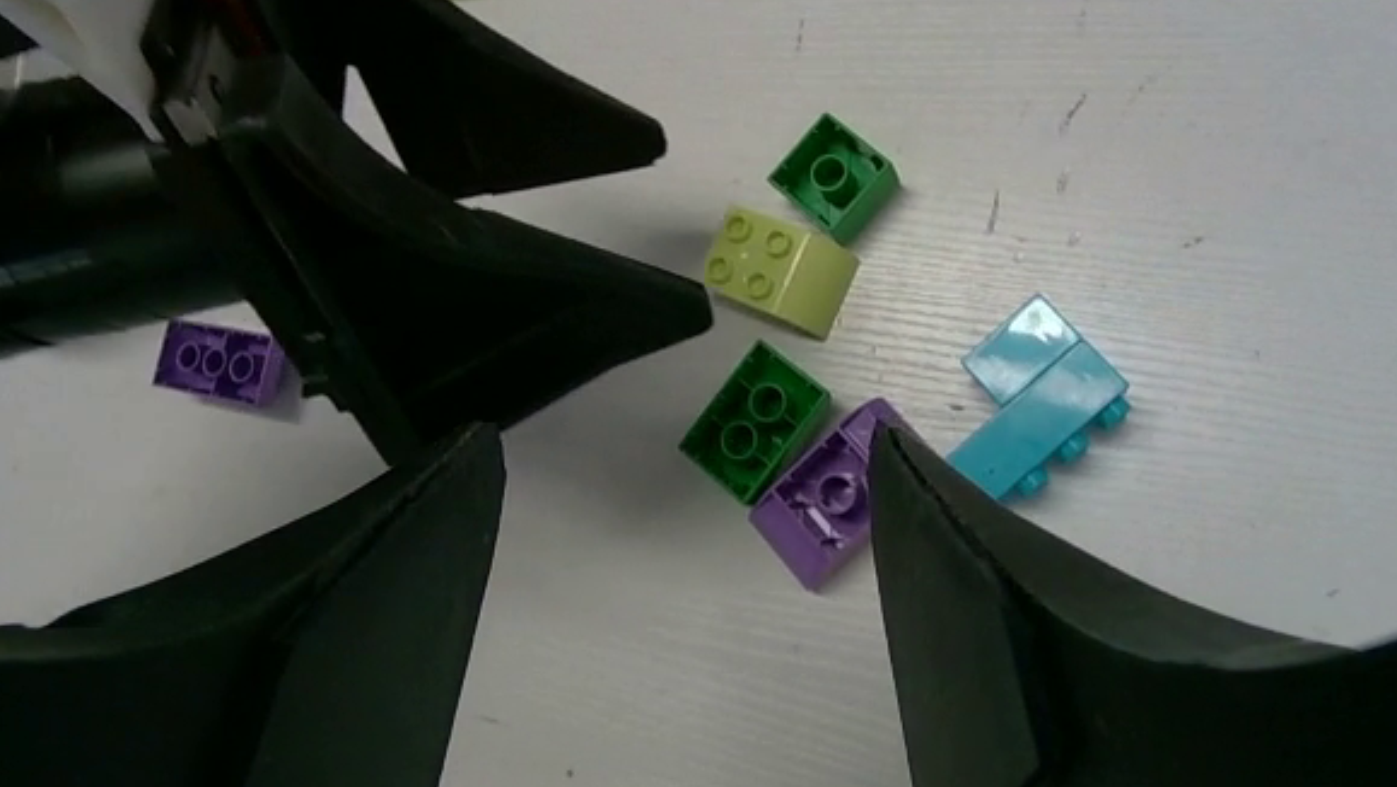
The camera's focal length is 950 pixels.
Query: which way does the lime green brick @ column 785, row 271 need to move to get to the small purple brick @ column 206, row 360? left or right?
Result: left
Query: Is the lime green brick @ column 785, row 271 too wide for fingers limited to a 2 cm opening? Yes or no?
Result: Yes.
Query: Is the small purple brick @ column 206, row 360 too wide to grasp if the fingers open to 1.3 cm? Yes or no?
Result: Yes.
